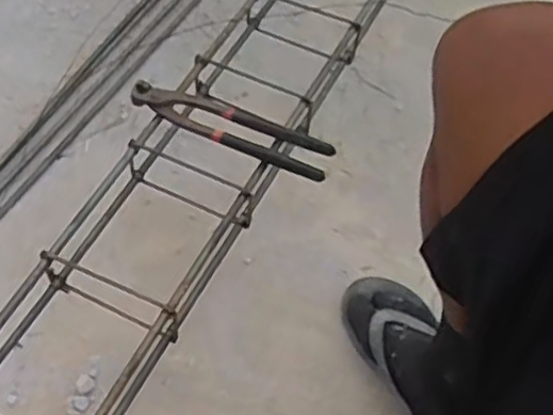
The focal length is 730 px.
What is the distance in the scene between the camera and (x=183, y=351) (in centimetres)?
86.5

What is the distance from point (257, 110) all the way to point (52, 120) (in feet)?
0.996

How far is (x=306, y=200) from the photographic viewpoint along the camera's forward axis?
102.0 centimetres

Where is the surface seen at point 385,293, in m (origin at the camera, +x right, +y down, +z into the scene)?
(0.134, 0.107, 0.913)

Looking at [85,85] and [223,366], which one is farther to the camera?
[85,85]

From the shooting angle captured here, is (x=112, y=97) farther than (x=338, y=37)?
Yes

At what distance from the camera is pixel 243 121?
0.780 metres

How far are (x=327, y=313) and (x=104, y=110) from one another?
45.9cm

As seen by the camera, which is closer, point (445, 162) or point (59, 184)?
point (445, 162)

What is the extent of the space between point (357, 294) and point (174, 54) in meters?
0.486

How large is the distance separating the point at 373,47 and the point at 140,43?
383 millimetres

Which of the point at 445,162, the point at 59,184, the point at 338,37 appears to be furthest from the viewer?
the point at 59,184

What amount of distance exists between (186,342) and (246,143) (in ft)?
0.880

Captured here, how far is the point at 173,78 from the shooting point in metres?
1.148

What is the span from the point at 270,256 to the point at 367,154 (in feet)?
0.688

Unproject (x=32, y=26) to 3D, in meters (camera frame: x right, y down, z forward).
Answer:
(-0.418, -0.310, 1.218)

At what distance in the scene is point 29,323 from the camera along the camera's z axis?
871 millimetres

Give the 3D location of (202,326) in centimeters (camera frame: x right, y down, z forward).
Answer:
(-9.1, 14.7, 89.2)

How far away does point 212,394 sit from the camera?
2.776ft

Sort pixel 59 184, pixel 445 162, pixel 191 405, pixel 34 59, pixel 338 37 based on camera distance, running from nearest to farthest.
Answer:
pixel 445 162
pixel 191 405
pixel 338 37
pixel 59 184
pixel 34 59

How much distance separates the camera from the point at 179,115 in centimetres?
78.1

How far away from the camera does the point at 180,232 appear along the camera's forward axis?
38.33 inches

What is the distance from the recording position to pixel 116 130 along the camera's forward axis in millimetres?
1073
